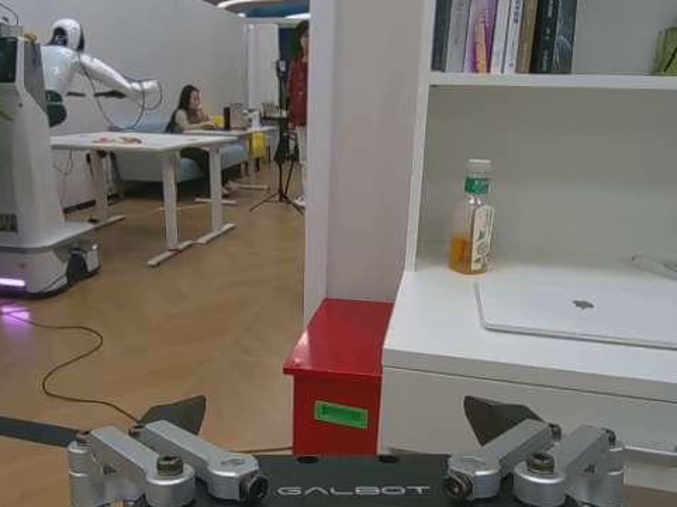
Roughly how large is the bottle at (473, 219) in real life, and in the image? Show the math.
Physical span ≈ 20.2 cm
Opposite edges: (467, 274), (480, 159)
Span in pixels = √((480 − 467)² + (274 − 159)²) = 116 px
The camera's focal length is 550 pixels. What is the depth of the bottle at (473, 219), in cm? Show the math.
Distance = focal length × physical span ÷ span in pixels = 550 × 20.2 ÷ 116 = 95.8 cm
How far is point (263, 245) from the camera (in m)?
3.959
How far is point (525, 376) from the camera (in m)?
0.669
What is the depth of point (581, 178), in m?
1.113
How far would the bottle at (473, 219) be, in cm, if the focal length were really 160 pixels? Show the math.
Distance = focal length × physical span ÷ span in pixels = 160 × 20.2 ÷ 116 = 27.9 cm
